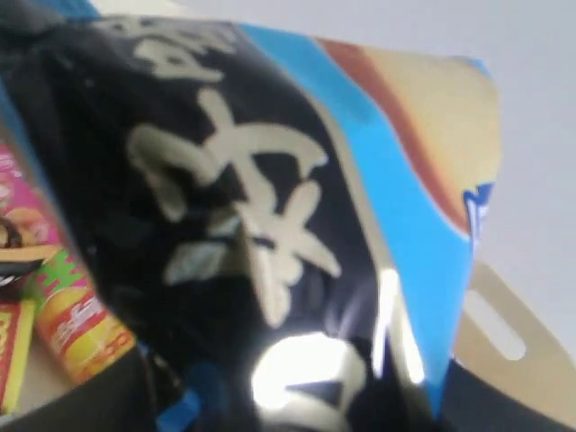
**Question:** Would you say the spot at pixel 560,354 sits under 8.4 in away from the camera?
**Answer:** no

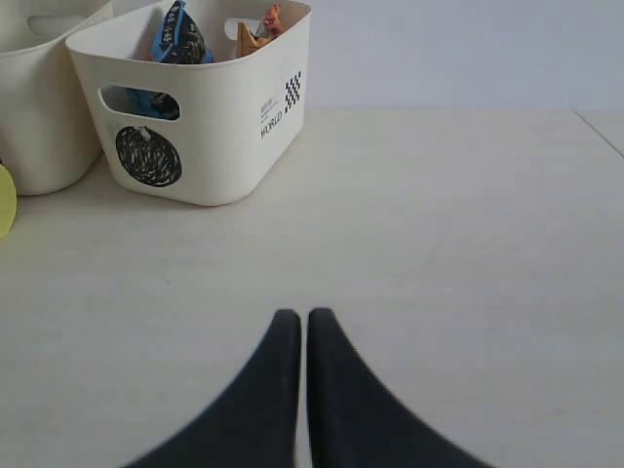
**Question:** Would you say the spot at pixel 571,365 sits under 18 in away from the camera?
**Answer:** yes

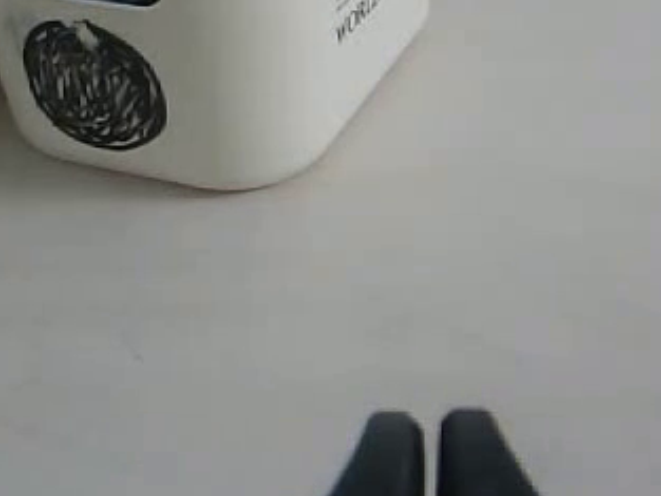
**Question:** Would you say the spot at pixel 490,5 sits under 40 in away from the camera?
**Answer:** yes

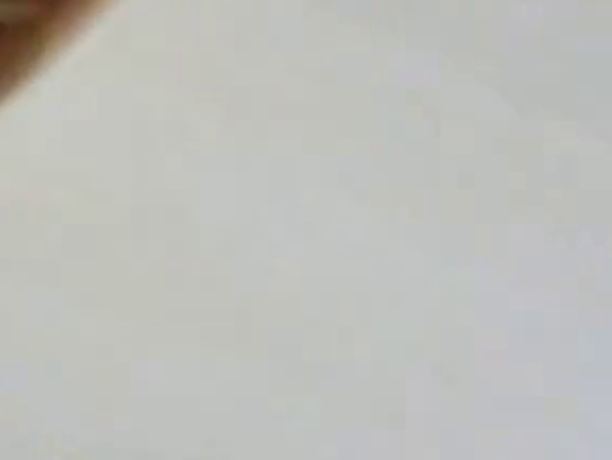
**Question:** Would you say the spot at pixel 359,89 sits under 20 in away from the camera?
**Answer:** yes

